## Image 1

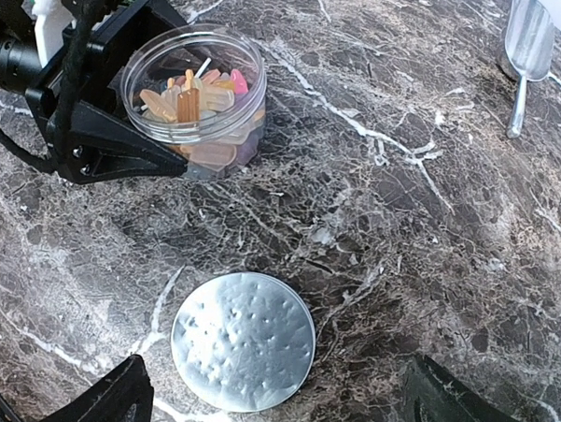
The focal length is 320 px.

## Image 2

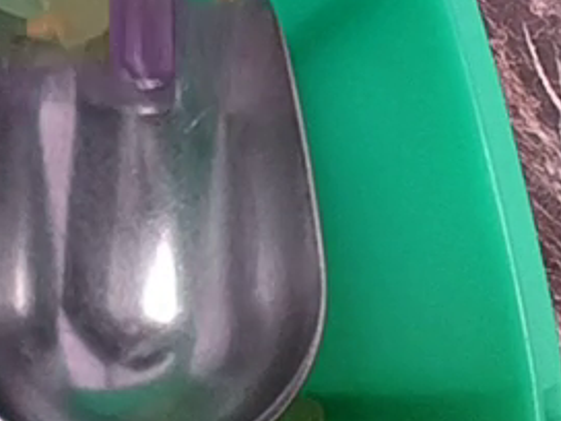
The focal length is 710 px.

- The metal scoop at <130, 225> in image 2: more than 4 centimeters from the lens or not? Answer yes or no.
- Yes
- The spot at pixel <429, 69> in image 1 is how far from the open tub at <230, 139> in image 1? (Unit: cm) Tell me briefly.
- Approximately 19.3 centimeters.
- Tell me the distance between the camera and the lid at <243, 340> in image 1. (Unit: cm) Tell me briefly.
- Somewhere near 16.8 centimeters.
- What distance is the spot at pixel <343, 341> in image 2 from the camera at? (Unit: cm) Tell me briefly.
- It's about 16.1 centimeters away.
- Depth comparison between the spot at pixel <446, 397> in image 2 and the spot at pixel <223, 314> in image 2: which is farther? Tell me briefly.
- The spot at pixel <446, 397> in image 2, by depth.
